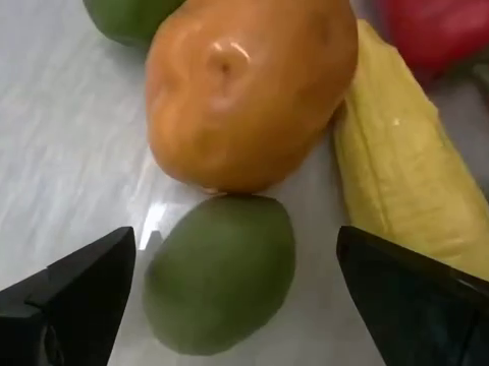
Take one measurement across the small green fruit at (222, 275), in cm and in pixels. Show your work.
Physical span ~ 4.7 cm
Opposite edges: (145, 275), (293, 275)
Span in pixels = 293 - 145 = 148 px
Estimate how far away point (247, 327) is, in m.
0.101
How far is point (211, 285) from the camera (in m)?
0.093
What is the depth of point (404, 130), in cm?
10.2
